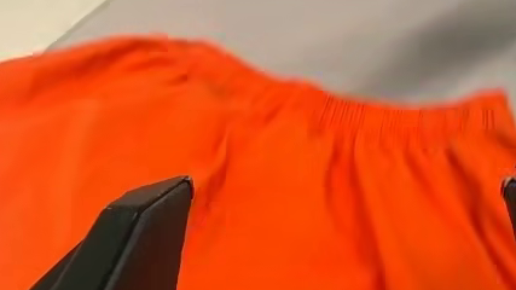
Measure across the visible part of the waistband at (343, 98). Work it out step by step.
Real size ≈ 18.9 cm
Edge pixels: (195, 74), (514, 126)
Apparent size = √((514 − 195)² + (126 − 74)²) = 323 px
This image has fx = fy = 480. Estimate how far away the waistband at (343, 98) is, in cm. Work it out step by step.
Depth = focal length × real size / apparent size = 480 × 18.9 / 323 = 28.1 cm
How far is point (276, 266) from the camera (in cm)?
20.3
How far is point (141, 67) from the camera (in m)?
0.301
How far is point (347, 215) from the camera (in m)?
0.227
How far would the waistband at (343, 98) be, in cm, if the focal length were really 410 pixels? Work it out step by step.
Depth = focal length × real size / apparent size = 410 × 18.9 / 323 = 24.0 cm
